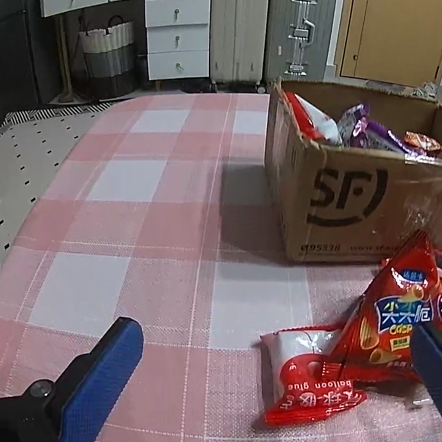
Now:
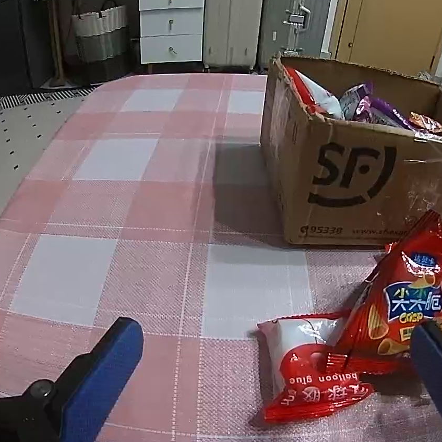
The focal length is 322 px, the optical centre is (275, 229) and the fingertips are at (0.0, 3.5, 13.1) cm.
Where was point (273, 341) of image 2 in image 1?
[274, 351]
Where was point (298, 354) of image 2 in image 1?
[296, 363]
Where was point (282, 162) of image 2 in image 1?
[283, 184]
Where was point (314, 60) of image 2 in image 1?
[313, 84]
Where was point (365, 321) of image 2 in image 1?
[357, 332]
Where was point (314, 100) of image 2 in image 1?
[313, 124]
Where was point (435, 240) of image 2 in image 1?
[423, 257]
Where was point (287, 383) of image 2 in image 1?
[286, 389]
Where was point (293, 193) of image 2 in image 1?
[293, 214]
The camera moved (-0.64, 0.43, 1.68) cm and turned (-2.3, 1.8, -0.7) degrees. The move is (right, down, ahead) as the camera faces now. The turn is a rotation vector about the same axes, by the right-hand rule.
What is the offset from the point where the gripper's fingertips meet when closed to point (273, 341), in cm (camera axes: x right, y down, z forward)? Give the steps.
Same point in image 1: (274, 351)
Lens distortion: small
With the camera's turn undone = (274, 351) rotated by (2.3, -1.8, 0.7) degrees = (263, 336)
Disparity in x = 263 − 273 = -10 px
Pixels from centre = 263 − 275 = -12 px
Depth = (focal length × move right − pixels from centre × move ahead) / disparity = (322 × (-0.64) − (-12) × 1.68) / (-10) = (-206.08 − (-20.16)) / (-10) = -185.92 / (-10) = 18.6 cm
Right of the camera ≈ -0.2 cm
Down from the camera ≈ 6.8 cm
From the fingertips = (right, down, depth) − fingertips = (-0.2, 6.8, 18.6) − (0.0, 3.5, 13.1) = (-0.2, 3.3, 5.5) cm
Between the fingers? no
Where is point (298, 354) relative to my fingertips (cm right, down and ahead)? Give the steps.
Same point in image 1: (296, 363)
Lens distortion: small
With the camera's turn undone = (296, 363) rotated by (2.3, -1.8, 0.7) degrees = (284, 348)
Disparity in x = 284 − 298 = -14 px
Pixels from centre = 284 − 275 = 9 px
Depth = (focal length × move right − pixels from centre × move ahead) / disparity = (322 × (-0.64) − 9 × 1.68) / (-14) = (-206.08 − 15.12) / (-14) = -221.2 / (-14) = 15.8 cm
Right of the camera ≈ 1.2 cm
Down from the camera ≈ 6.5 cm
From the fingertips = (right, down, depth) − fingertips = (1.2, 6.5, 15.8) − (0.0, 3.5, 13.1) = (1.2, 3.0, 2.7) cm
Between the fingers? no
